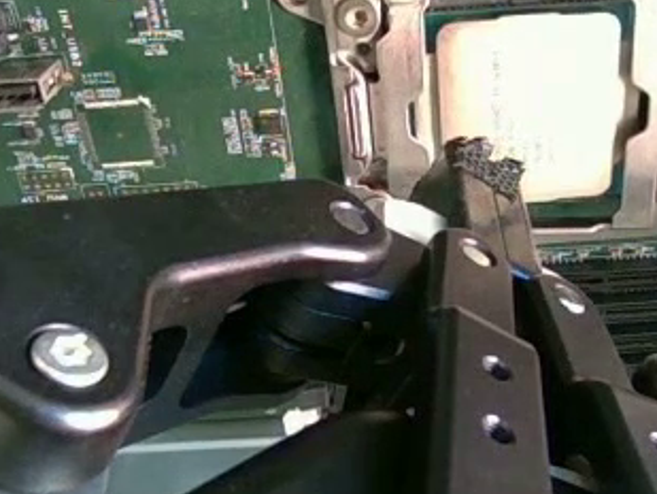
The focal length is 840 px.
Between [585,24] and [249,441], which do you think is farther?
[249,441]

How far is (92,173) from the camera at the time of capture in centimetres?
20.5

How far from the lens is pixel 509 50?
17.1 centimetres

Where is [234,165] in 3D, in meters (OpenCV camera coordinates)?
(-0.022, -0.019, 0.201)

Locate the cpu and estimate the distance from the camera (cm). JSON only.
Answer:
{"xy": [545, 105], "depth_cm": 17.6}

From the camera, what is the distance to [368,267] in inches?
4.33

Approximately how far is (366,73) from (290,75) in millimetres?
18

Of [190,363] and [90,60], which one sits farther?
[90,60]

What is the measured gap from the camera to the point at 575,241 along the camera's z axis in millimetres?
204

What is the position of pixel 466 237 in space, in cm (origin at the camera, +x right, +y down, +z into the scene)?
(2.1, -0.1, 12.6)

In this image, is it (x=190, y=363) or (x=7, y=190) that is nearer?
(x=190, y=363)

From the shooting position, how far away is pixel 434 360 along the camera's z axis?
9.1cm

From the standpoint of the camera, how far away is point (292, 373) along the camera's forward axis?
110 mm

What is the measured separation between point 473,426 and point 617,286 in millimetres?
142

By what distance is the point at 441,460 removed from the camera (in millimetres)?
75

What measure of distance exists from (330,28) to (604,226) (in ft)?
0.267

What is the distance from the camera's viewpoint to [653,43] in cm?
16.7

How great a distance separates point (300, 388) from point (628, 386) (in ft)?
0.141
